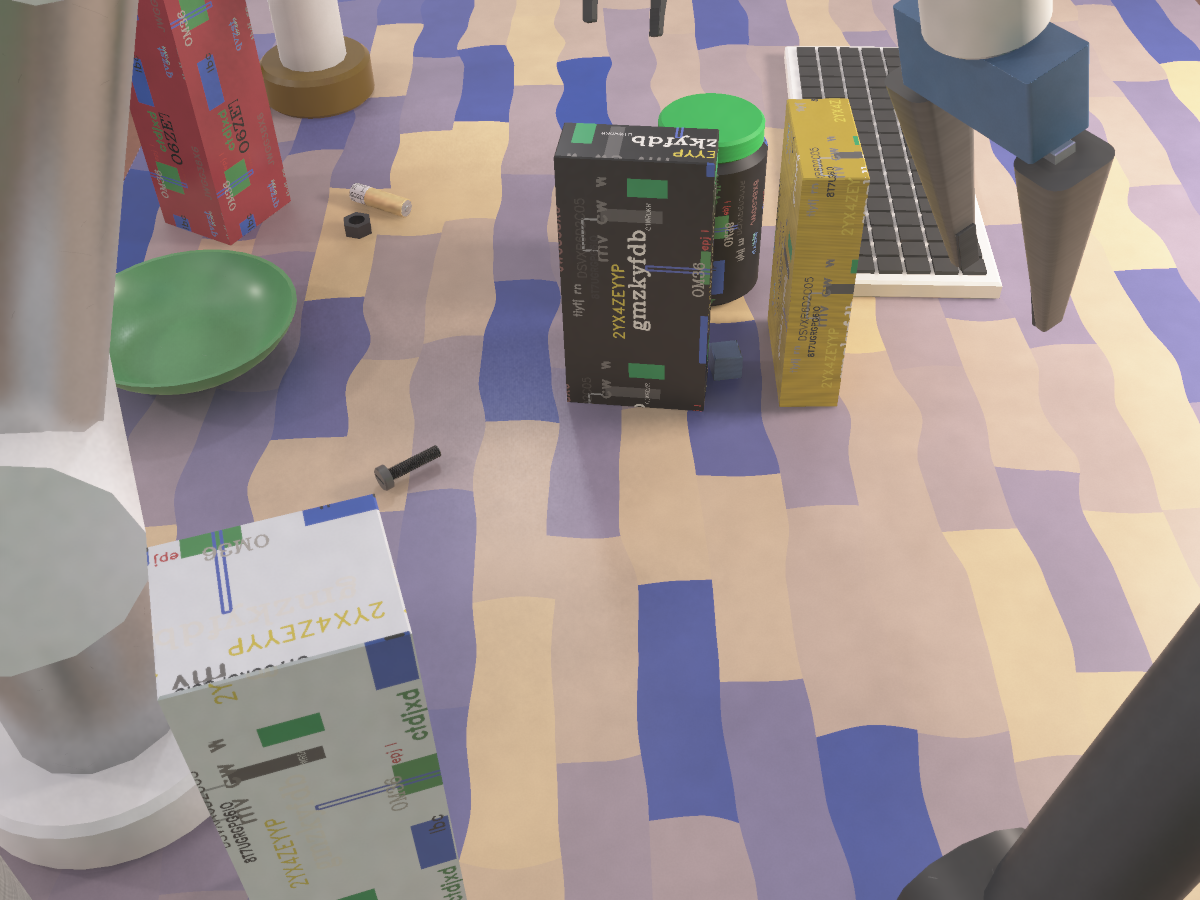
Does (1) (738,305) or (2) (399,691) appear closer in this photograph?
(2) (399,691)

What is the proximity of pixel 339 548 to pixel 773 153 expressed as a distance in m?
0.687

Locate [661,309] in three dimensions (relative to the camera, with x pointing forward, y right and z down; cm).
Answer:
(72.4, 3.6, -8.2)

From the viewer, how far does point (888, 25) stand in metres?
1.163

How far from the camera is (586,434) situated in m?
0.762

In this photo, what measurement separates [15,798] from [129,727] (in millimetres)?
59

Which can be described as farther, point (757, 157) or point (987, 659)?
point (757, 157)

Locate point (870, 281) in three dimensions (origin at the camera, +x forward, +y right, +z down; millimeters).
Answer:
(848, 186, -116)

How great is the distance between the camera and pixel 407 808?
449 millimetres

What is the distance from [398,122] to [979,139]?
0.483 meters

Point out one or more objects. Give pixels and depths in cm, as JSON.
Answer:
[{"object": "nut", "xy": [357, 225], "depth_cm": 91.9}, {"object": "box", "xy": [636, 262], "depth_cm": 70.3}]

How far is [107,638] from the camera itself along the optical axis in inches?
20.27

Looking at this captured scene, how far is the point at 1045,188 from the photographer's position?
528 millimetres

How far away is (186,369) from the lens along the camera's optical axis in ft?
2.661

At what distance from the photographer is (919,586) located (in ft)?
2.192

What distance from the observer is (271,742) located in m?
0.399

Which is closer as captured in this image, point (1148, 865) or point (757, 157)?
point (1148, 865)

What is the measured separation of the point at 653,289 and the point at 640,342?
0.040 m
